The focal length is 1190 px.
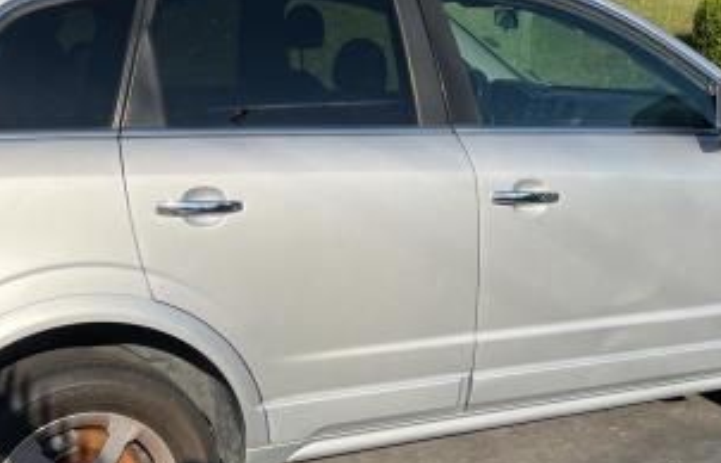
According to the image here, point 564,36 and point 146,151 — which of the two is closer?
point 146,151

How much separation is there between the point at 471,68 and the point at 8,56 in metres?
1.46

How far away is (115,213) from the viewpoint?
315 centimetres

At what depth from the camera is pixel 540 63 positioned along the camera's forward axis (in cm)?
494

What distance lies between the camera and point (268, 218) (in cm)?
331

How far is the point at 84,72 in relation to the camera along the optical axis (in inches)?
129

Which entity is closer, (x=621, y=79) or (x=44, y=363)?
(x=44, y=363)

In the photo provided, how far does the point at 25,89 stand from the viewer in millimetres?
3212

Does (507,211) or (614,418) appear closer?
(507,211)

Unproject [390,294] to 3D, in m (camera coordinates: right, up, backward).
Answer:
(0.09, -0.19, -3.52)

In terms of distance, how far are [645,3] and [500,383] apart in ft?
39.9

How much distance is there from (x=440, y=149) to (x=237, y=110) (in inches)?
24.4

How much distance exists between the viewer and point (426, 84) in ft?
12.0

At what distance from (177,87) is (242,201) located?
386mm

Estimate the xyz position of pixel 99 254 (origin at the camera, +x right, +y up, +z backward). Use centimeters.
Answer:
(-69, -6, -314)

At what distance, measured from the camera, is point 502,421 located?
3.89 meters

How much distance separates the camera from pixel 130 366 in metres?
3.26

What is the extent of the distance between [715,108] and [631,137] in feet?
1.18

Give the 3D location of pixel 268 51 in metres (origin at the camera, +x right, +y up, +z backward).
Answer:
(-0.27, 0.54, -3.57)

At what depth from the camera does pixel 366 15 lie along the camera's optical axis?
3.69 m

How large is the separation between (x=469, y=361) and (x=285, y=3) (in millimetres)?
1234
